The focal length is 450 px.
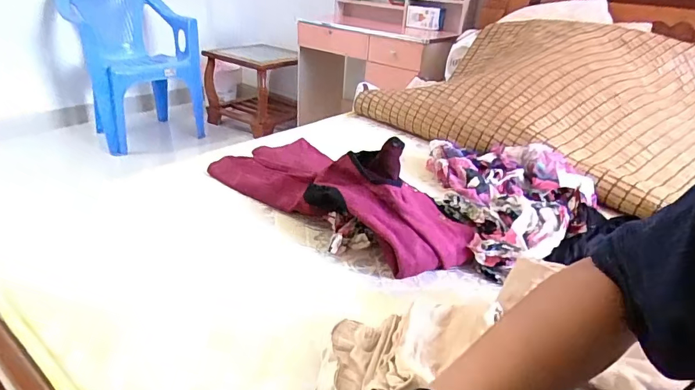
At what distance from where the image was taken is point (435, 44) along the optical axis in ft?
6.340

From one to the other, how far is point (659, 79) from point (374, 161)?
1093 millimetres

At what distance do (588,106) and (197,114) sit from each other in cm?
211.2

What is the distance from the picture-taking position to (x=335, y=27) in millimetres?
2164

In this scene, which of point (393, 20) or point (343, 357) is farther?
point (393, 20)

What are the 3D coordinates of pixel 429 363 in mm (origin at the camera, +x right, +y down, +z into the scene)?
(81, 168, 451)

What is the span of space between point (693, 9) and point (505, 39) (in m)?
0.852

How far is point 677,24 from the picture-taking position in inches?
66.94

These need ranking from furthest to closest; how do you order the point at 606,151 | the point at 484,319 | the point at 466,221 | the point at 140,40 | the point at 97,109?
the point at 140,40 > the point at 97,109 > the point at 606,151 > the point at 466,221 > the point at 484,319

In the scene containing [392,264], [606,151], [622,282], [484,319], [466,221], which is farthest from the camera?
[606,151]

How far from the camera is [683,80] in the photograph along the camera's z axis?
4.475ft

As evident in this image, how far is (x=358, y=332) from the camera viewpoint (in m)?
0.543

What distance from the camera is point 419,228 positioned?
0.693 metres

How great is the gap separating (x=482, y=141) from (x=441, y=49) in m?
0.978

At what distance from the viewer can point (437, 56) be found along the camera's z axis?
198.8 centimetres

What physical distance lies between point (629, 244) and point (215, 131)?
2.576m

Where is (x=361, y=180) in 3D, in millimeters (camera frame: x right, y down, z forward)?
(22, -24, 743)

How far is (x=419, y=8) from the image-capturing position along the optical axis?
2219mm

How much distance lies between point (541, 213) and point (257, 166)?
554mm

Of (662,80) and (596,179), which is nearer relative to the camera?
(596,179)

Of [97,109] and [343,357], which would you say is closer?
[343,357]

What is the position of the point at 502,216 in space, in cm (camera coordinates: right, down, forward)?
(26.6, 3.6, 77.5)

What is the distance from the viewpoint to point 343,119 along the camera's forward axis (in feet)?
4.605
